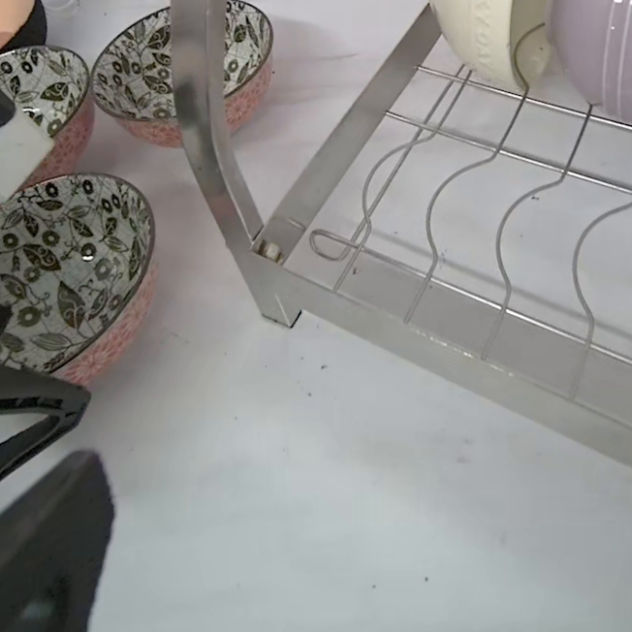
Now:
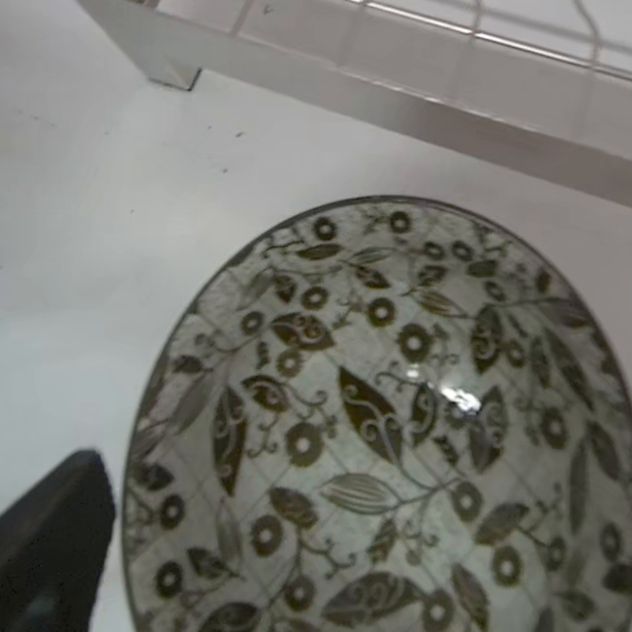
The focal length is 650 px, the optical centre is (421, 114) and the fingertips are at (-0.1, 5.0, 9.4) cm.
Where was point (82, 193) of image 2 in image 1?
[202, 399]
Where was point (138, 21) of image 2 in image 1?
[268, 273]
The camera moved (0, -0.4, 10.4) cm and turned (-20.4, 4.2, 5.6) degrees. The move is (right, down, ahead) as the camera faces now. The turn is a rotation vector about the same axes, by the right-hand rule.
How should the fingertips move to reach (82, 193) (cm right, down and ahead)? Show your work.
In image 1: (202, 399)
Lens distortion: small
Without the rotation = (202, 399) rotated by (20.4, -4.2, -5.6) degrees = (186, 175)
Disparity in x = 186 - 82 = 104 px
Pixels from centre = 186 - 421 = -235 px
Depth = (focal length × move right - pixels from centre × move ahead) / disparity = (650 × 0 - (-235) × 10.4) / 104 = (0 - (-2444)) / 104 = 2444 / 104 = 23.5 cm
Right of the camera ≈ -12.2 cm
Down from the camera ≈ 2.7 cm
From the fingertips = (right, down, depth) - fingertips = (-12.2, 2.7, 23.5) - (-0.1, 5.0, 9.4) = (-12.1, -2.3, 14.1) cm
If I closed now, would that point be between the fingertips? no
